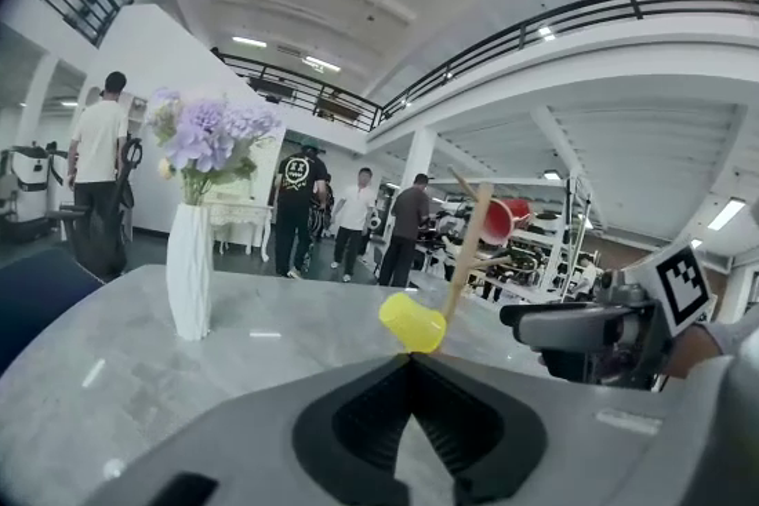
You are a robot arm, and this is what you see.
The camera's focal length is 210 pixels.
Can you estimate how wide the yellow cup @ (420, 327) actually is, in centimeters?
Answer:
~5.7 centimeters
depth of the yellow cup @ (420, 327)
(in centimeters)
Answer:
~26.9 centimeters
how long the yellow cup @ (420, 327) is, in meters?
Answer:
~0.095 meters
